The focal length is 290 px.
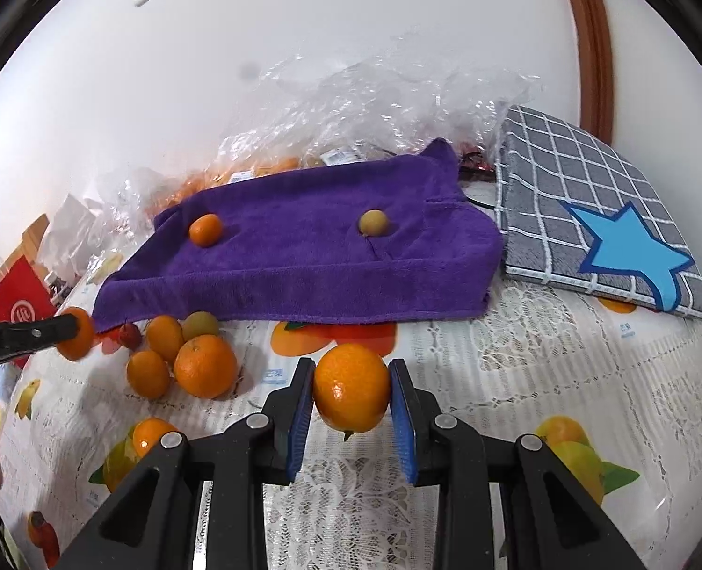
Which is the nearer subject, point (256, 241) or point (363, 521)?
point (363, 521)

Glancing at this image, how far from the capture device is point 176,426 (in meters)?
0.142

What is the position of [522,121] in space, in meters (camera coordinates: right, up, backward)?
(0.231, 0.223, -0.292)

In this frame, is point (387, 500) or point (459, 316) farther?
point (459, 316)

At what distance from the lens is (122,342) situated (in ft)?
0.636

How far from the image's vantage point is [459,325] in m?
0.170

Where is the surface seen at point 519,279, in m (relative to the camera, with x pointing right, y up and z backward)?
(0.123, 0.005, -0.184)

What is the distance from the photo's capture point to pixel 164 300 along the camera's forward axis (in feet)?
0.683

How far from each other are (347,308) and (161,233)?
0.893 ft

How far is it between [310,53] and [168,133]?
327mm

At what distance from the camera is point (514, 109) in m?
0.305

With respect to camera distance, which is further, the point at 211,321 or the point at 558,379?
the point at 211,321

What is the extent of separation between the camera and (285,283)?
0.182 meters

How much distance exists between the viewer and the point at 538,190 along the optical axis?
23.9 centimetres

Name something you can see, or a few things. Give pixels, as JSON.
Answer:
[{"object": "red box", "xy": [15, 297]}, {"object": "blue star", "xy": [631, 244]}]

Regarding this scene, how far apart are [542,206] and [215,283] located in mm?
297

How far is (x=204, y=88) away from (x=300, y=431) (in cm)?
58.2

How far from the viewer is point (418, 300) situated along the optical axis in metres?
0.169
